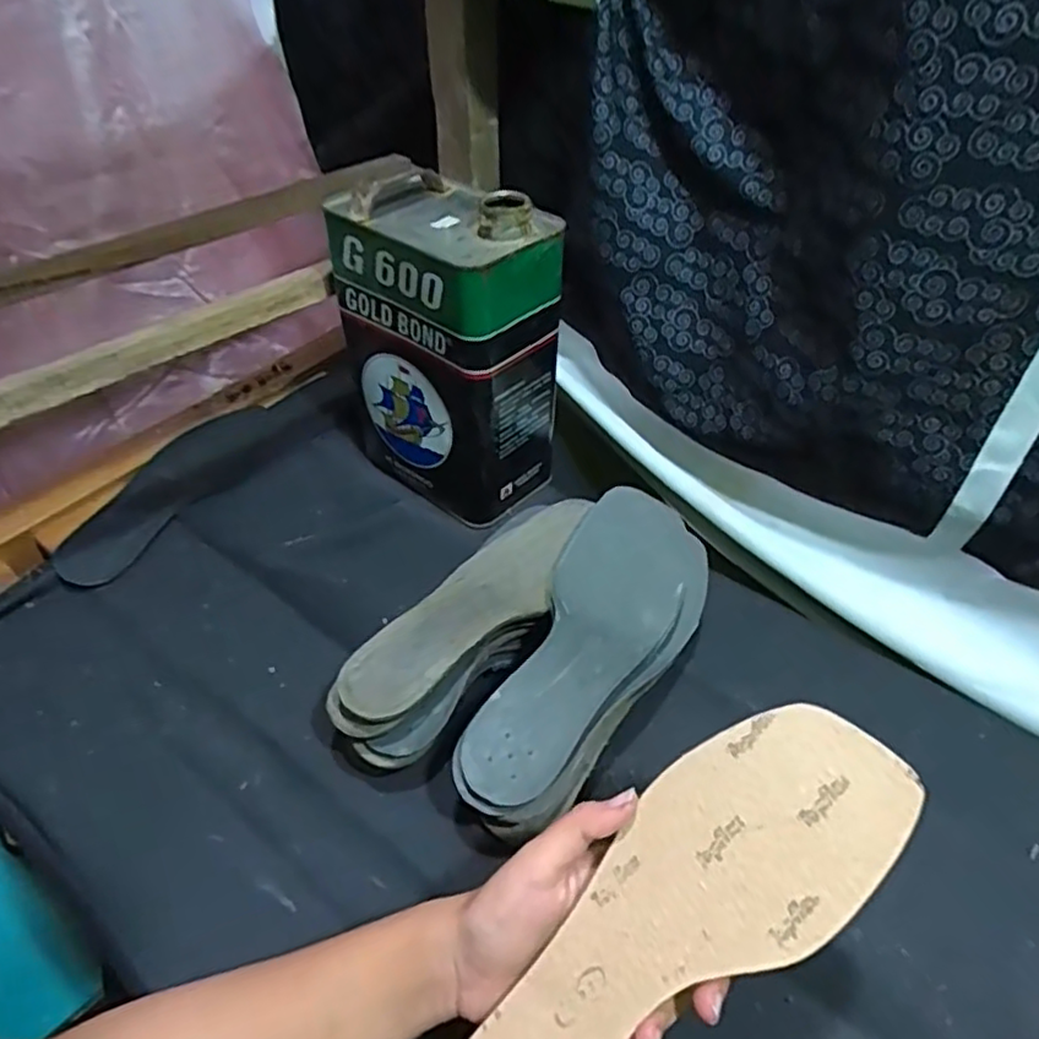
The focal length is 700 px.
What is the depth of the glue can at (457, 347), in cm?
57.9
